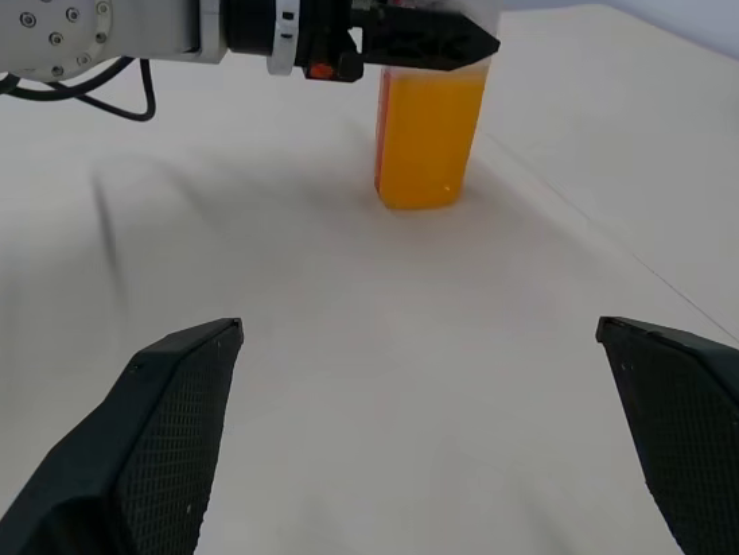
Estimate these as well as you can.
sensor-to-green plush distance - not visible
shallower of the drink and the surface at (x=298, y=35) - the surface at (x=298, y=35)
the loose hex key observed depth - no loose hex key in view
